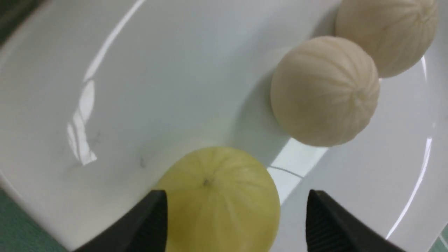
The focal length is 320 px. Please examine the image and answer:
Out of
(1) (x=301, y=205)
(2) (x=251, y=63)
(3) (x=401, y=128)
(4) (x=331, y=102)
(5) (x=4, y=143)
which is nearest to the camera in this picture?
(5) (x=4, y=143)

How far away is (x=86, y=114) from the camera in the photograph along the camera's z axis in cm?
12.3

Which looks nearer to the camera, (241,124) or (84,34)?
(84,34)

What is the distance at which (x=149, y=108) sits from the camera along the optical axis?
13.6 cm

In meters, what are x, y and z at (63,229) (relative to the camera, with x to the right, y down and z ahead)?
(-0.059, 0.036, 0.116)

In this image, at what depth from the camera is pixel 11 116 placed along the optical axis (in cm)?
11.0

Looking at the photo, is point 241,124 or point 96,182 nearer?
point 96,182

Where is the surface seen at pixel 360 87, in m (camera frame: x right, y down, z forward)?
(0.056, -0.018, 0.133)

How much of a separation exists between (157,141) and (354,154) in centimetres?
11.9

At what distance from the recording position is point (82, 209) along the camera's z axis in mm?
123

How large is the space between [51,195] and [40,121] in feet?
0.089

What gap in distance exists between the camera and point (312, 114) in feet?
0.446

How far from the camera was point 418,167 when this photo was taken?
8.57 inches

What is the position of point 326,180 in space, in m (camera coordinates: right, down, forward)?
(0.058, 0.029, 0.183)

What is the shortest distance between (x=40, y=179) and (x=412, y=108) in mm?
213

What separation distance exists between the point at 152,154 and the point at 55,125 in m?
0.040

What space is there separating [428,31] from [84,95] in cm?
15.3

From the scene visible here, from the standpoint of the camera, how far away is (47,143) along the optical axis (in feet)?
0.378

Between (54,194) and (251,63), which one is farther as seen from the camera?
(251,63)

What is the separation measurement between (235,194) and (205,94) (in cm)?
5.3

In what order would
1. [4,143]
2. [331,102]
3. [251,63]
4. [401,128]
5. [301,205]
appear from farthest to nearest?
[401,128], [301,205], [251,63], [331,102], [4,143]

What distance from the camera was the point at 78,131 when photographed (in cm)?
12.1

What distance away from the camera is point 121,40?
125 millimetres
